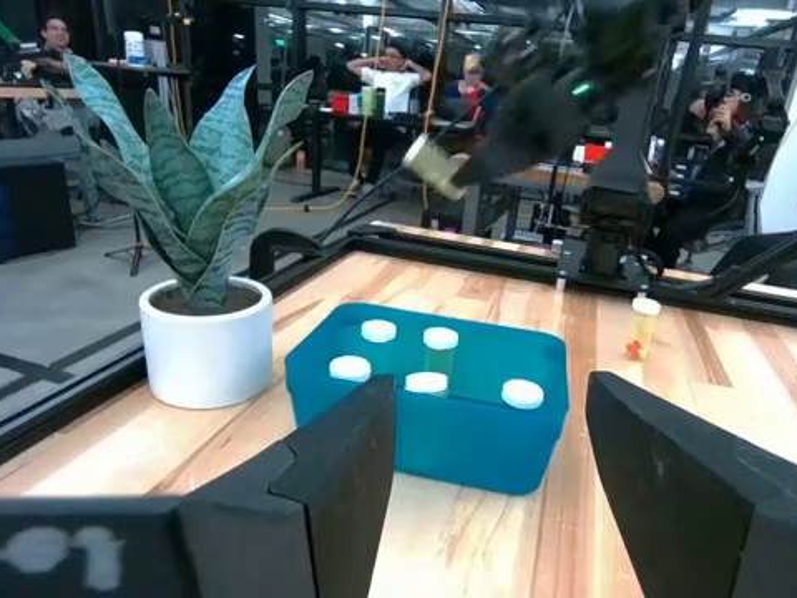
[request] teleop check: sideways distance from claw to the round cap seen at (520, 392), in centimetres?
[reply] Right 3.6 cm
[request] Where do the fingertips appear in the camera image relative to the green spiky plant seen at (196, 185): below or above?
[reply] Below
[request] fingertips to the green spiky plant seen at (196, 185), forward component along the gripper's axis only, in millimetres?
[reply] 285 mm
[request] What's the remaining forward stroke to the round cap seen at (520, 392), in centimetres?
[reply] 21.8 cm
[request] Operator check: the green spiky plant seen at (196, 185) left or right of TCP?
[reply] Left
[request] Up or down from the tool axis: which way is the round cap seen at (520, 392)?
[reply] Down
